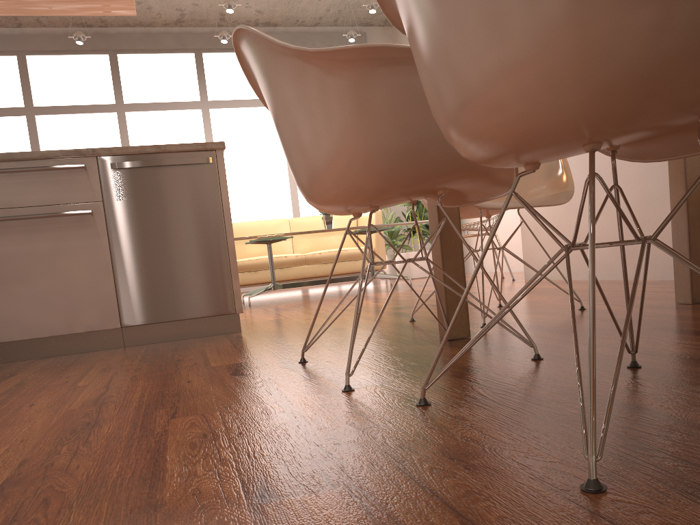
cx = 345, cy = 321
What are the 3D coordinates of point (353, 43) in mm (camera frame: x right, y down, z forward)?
(103, -3720, 8082)

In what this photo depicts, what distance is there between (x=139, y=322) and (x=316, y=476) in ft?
7.09

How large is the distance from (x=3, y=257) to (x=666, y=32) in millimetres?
2662

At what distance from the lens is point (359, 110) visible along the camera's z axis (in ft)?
4.30

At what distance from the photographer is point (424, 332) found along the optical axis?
2.18 meters

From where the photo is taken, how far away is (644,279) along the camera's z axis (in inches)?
41.7

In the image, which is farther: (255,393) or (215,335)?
(215,335)

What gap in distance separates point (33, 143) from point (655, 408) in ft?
25.7

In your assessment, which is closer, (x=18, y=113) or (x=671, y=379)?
(x=671, y=379)

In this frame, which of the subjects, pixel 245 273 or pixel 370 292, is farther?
pixel 245 273

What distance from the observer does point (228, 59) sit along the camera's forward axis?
771 cm

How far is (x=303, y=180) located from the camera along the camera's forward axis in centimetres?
149

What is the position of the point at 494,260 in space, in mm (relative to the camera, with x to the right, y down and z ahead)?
(659, -270, 2669)

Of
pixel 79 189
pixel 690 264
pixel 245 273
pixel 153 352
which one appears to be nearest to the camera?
pixel 690 264

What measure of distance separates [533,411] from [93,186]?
233cm

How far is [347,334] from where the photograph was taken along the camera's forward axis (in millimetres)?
2360

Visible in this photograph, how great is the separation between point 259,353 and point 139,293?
37.9 inches

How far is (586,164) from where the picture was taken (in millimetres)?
3755

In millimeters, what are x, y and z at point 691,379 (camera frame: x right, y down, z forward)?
(640, 109, 1117)

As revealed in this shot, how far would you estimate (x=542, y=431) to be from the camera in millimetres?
911

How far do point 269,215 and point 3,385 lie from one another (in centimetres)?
622

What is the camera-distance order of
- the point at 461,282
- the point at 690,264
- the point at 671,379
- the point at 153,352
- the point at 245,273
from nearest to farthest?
1. the point at 690,264
2. the point at 671,379
3. the point at 461,282
4. the point at 153,352
5. the point at 245,273

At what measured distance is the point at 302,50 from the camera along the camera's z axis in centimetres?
127
